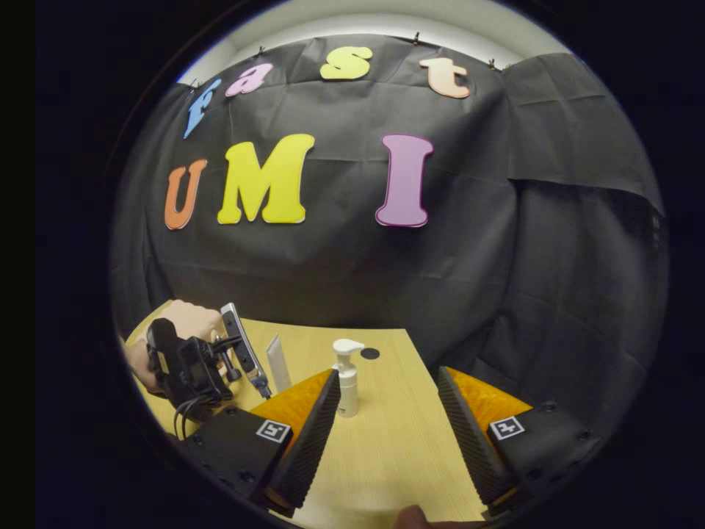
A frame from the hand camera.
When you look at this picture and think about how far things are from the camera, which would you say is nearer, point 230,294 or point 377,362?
point 377,362
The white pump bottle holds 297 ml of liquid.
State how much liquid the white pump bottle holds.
297 ml
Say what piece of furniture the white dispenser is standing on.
a wooden table
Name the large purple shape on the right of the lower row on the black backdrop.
the letter I
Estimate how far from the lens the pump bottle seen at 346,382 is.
37.5 cm
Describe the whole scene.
A fisheye view looks past two black and orange gripper jaws at a light wooden table with a white pump bottle on it. A hand and a black device with a mounted screen or panel are at the left. Behind the table hangs a black cloth with colourful letters spelling "Fast UMI".
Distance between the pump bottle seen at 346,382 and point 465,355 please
74.2 cm
